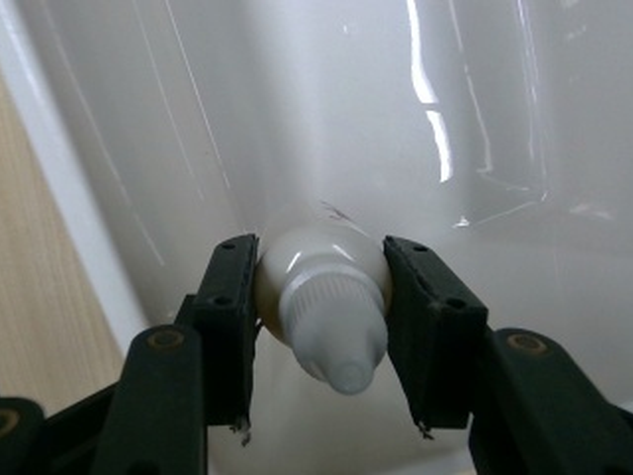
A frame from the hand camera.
(1) the camera and pixel 398,185 more than 10 centimetres apart?
Solution: yes
(2) Of the two, pixel 537,341 and pixel 40,226, which one is farther back? Reply in plain English.
Solution: In terms of distance to the camera, between pixel 537,341 and pixel 40,226 the larger belongs to pixel 40,226.
(3) When you look at this photo, can you tell me which of the two, pixel 408,28 or pixel 361,335, is positioned farther away from the camera that took it? Reply in plain English.
Solution: Depth comparison of pixel 408,28 and pixel 361,335: the farther is pixel 408,28.
(4) How far does the camera sit from pixel 68,418? Reply in plain English.
Solution: Measured from the camera, pixel 68,418 is 6.0 centimetres away.
